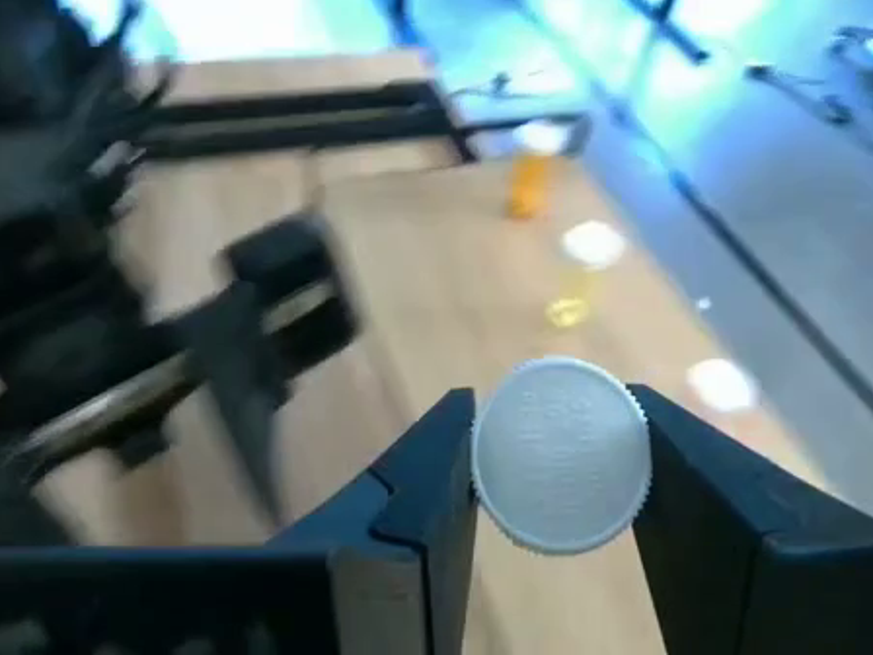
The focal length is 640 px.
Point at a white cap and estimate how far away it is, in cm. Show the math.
Pixel: (562, 437)
Edges: (562, 357), (562, 554)
Span in the image = 554 - 357 = 197 px
Real span ≈ 2.7 cm
Distance from the camera = focal length * real span / span in the image = 640 * 2.7 / 197 = 8.8 cm
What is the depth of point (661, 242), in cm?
206.4
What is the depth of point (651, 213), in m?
2.156
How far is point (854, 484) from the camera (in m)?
1.573
